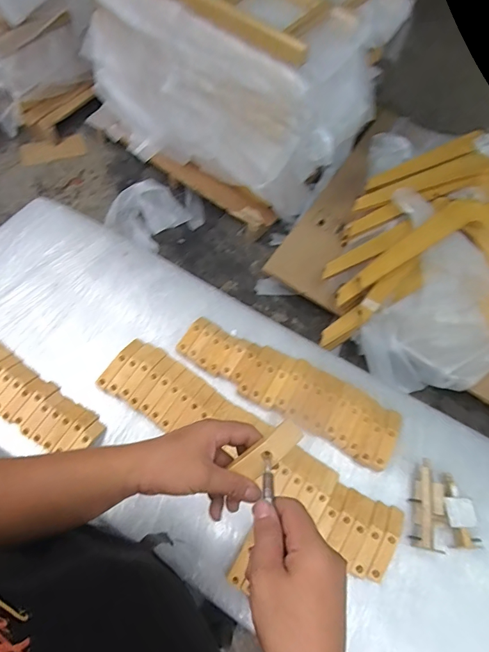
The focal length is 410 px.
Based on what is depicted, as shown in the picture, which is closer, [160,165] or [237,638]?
[237,638]

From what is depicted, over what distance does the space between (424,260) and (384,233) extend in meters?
0.18

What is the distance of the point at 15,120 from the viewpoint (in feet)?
6.23

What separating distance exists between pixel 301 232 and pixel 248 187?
29.8cm

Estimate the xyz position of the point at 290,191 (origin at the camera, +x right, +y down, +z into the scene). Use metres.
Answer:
(0.180, -0.543, 1.666)

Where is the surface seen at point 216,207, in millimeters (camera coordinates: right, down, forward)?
(-138, -547, 1870)

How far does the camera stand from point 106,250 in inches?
36.92

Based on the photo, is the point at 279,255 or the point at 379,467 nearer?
the point at 379,467

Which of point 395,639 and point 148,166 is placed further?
point 148,166

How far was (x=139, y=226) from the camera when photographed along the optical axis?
181.6cm

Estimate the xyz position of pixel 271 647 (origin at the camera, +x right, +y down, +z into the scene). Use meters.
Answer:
(0.018, 0.230, 0.295)

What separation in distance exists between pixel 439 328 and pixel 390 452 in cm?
93.0

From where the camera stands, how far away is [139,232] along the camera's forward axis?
1.80 metres

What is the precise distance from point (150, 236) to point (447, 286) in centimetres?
121.8

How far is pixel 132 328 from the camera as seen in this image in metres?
0.85

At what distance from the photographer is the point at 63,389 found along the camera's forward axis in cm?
77.8

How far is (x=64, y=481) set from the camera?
367 millimetres

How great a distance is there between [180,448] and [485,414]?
1.52 meters

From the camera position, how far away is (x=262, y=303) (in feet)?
5.64

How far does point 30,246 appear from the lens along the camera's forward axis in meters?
0.91

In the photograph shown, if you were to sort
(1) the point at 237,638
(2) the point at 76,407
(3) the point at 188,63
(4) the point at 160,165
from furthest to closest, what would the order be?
1. (4) the point at 160,165
2. (3) the point at 188,63
3. (2) the point at 76,407
4. (1) the point at 237,638

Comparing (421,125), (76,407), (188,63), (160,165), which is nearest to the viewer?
(76,407)

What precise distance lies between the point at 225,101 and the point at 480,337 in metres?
1.26
